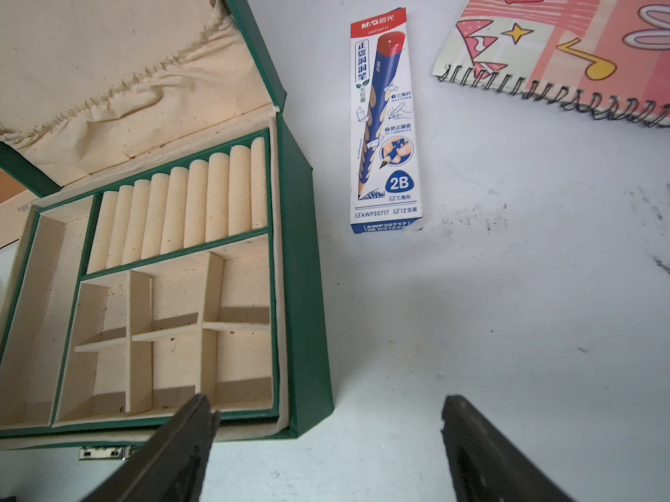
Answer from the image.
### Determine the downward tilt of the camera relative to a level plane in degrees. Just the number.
66

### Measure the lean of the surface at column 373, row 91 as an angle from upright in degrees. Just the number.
90

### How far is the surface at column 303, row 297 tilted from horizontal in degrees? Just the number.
90

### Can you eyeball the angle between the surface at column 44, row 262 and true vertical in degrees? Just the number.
18

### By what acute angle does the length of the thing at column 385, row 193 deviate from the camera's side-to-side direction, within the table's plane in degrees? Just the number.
89

